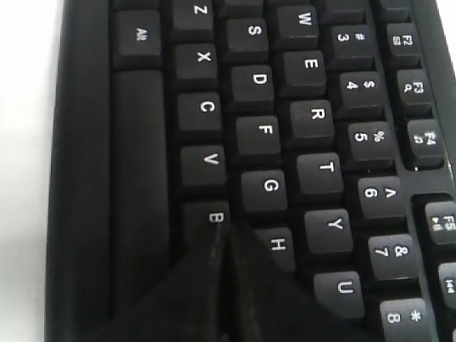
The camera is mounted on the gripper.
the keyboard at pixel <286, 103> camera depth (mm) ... 146
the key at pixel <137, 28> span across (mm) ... 16
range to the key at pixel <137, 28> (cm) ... 15.0
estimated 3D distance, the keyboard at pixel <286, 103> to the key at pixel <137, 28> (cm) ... 5.9
